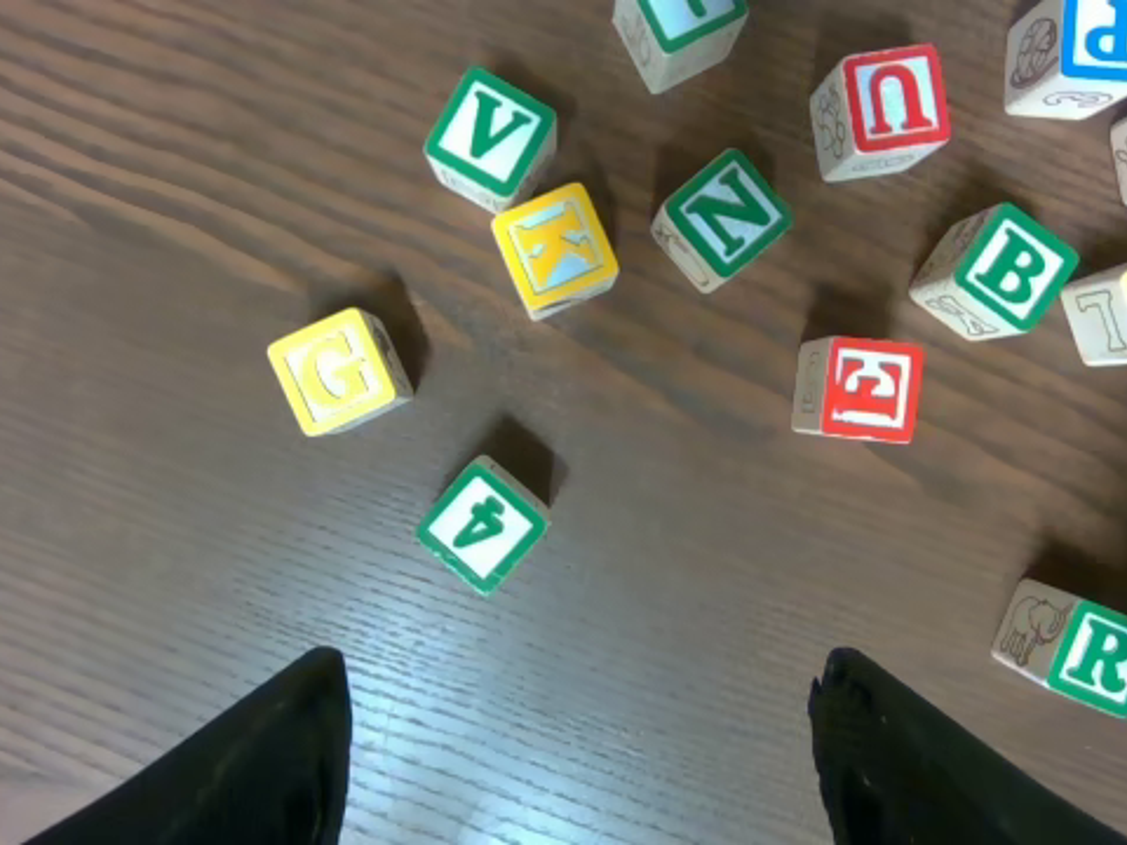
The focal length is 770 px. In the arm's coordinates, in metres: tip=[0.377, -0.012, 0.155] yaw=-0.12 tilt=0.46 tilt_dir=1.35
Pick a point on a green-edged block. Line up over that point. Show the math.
Green-edged block: pixel (484, 526)
Spot straight below the gripper: (550, 537)
Offset right in the picture ≈ -0.020 m
Offset up in the picture ≈ 0.004 m
Picture right, in the arm's axes = (cos(yaw), sin(yaw)) = (cos(-0.12), sin(-0.12)) = (0.993, -0.120)
Picture up, in the arm's axes = (-sin(yaw), cos(yaw)) = (0.120, 0.993)
Move = offset right · picture right + offset up · picture up = -0.020 · (0.993, -0.120) + 0.004 · (0.120, 0.993) = (-0.019, 0.006) m
Target = tip + move = (0.377, -0.012) + (-0.019, 0.006) = (0.358, -0.006) m
Length of the move = √((-0.019)² + 0.006²) = 0.01992 m
Lined up before the move (within 0.02 m)? 0.01992 < 0.02, so yes
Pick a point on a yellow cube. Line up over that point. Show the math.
Yellow cube: pixel (552, 238)
Spot straight below the gripper: (550, 537)
Offset right in the picture ≈ 0.000 m
Offset up in the picture ≈ 0.090 m
Picture right, in the arm's axes = (cos(yaw), sin(yaw)) = (cos(-0.12), sin(-0.12)) = (0.993, -0.120)
Picture up, in the arm's axes = (-sin(yaw), cos(yaw)) = (0.120, 0.993)
Move = offset right · picture right + offset up · picture up = 0.000 · (0.993, -0.120) + 0.090 · (0.120, 0.993) = (0.011, 0.089) m
Target = tip + move = (0.377, -0.012) + (0.011, 0.089) = (0.388, 0.077) m
Length of the move = √(0.011² + 0.089²) = 0.090 m
Lined up before the move (within 0.02 m)? 0.090 ≥ 0.02, so no
